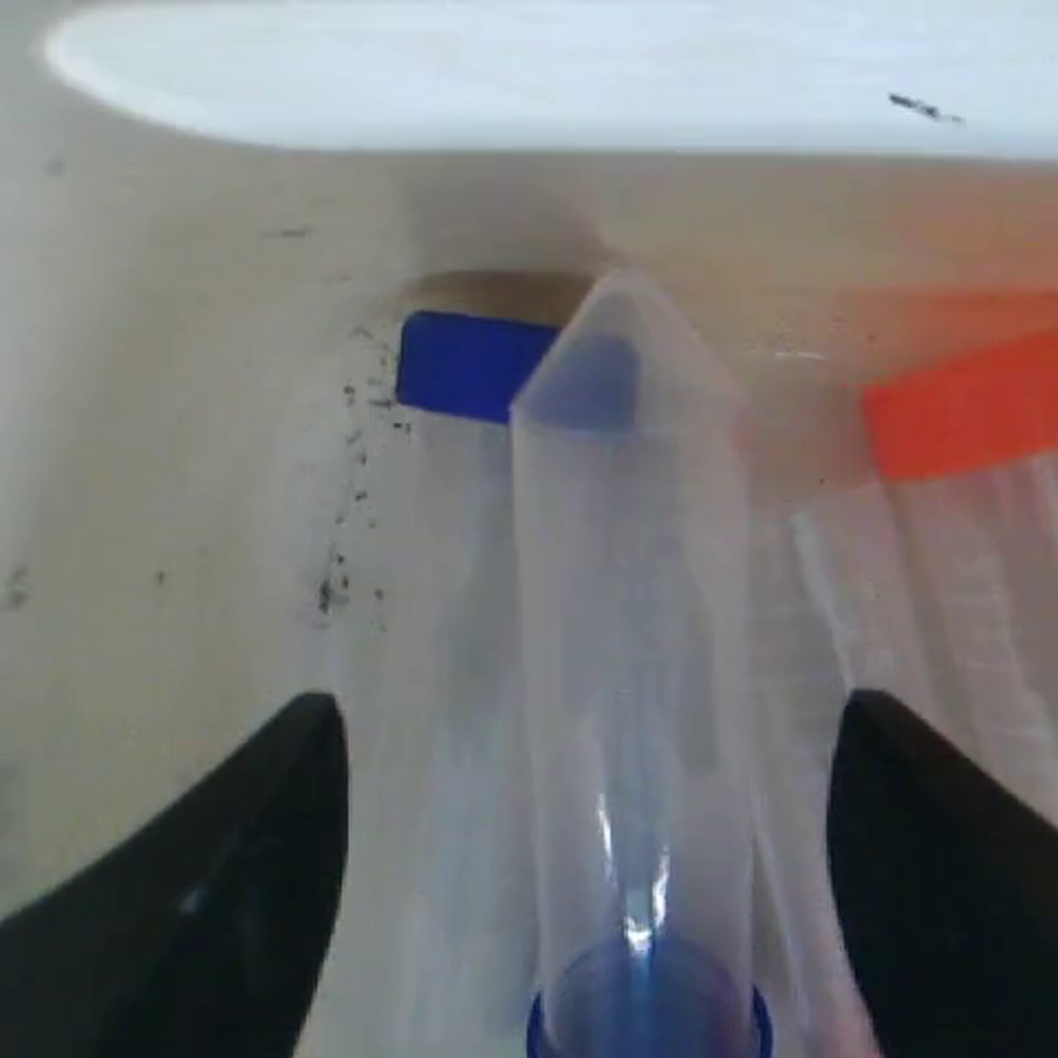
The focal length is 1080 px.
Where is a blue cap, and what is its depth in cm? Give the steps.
Position in the image: (463, 364)
Endpoints: (467, 417), (481, 319)
Apparent size = √((481 − 467)² + (417 − 319)²) = 99 px
Physical size ≈ 1.4 cm
Depth = focal length × physical size / apparent size = 1080 × 1.4 / 99 = 15.3 cm
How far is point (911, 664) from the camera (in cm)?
16.3
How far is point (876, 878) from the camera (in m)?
0.104
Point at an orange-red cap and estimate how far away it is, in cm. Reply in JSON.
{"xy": [984, 419], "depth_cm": 15.0}
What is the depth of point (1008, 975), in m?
0.075
